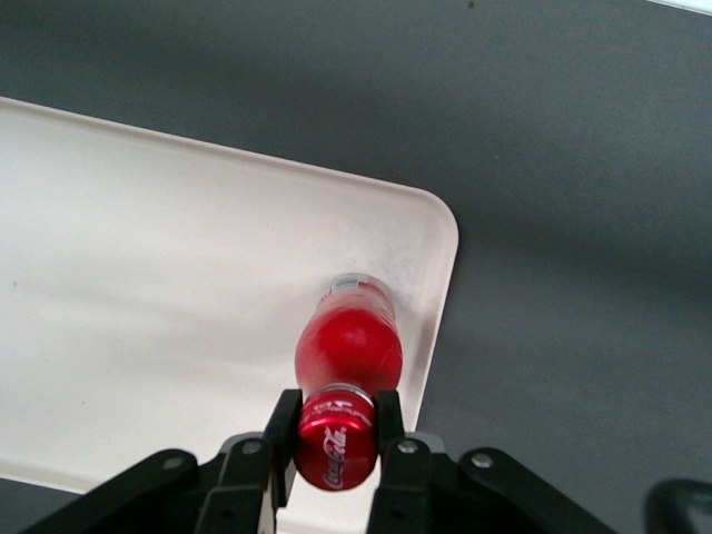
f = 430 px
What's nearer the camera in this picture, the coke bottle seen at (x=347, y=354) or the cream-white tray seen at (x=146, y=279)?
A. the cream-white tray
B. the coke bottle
B.

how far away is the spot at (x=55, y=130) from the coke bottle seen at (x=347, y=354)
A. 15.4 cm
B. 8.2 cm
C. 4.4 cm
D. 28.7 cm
D.

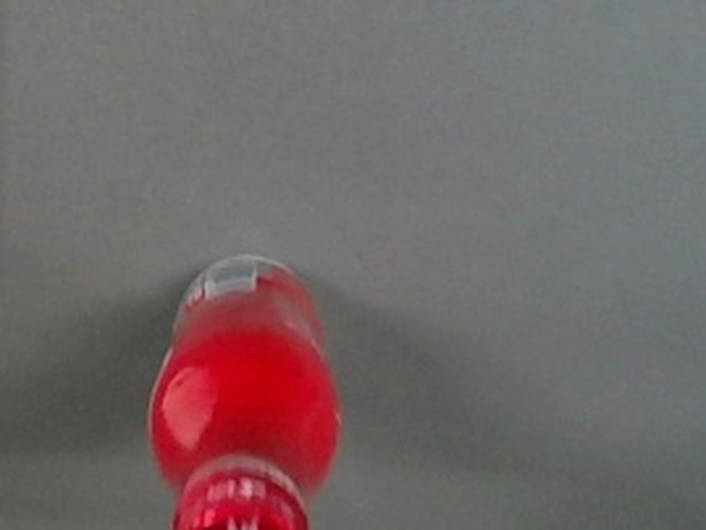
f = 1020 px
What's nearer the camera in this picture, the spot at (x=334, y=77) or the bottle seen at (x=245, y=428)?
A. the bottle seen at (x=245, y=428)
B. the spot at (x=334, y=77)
A.

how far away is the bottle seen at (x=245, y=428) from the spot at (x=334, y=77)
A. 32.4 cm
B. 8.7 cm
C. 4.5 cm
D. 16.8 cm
D.

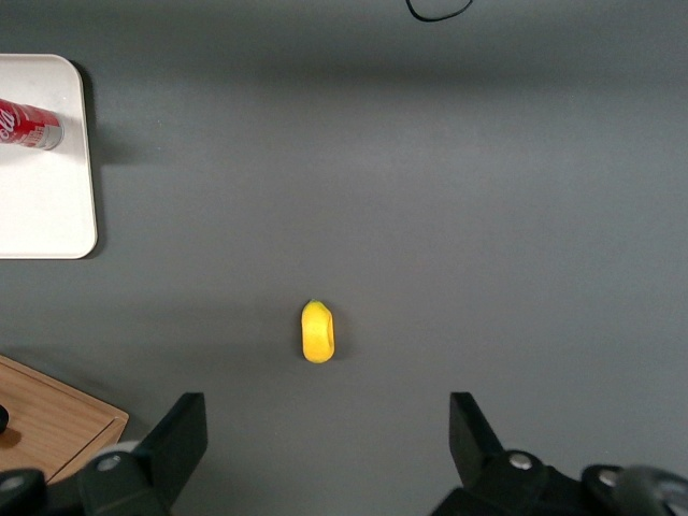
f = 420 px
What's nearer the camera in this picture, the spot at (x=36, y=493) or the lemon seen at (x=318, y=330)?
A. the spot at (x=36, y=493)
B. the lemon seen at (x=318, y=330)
A.

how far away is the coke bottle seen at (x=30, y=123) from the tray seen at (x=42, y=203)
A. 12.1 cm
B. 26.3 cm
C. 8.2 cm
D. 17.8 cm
A.

